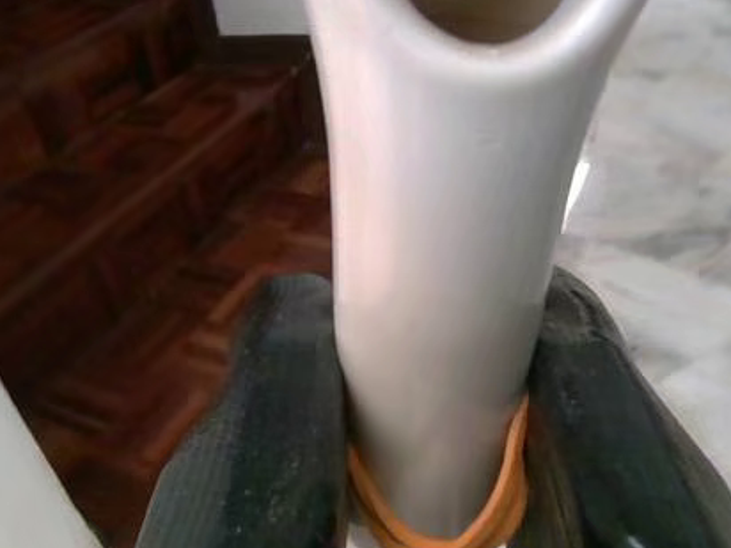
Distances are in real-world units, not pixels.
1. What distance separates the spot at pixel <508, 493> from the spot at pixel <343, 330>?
Roughly 23 millimetres in a straight line.
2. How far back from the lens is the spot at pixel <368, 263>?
Depth: 64 millimetres.
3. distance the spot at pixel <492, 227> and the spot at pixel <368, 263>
I'd say 11 millimetres.
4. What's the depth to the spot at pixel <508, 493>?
Maybe 71 millimetres.
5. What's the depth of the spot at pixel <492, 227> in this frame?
Estimated at 61 millimetres.
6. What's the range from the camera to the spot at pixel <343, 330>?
That's 71 millimetres.
